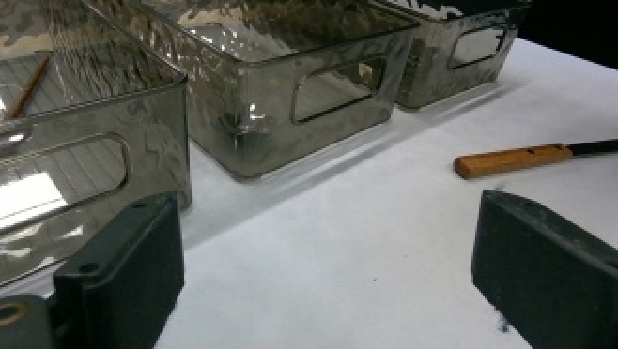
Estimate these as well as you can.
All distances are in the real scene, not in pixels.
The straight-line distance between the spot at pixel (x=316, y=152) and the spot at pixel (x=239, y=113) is 7.9 cm.
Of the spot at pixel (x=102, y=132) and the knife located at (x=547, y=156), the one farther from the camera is the knife located at (x=547, y=156).
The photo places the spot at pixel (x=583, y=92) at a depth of 43.2 cm.
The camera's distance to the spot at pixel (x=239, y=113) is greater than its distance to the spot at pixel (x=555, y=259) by 14.2 cm.
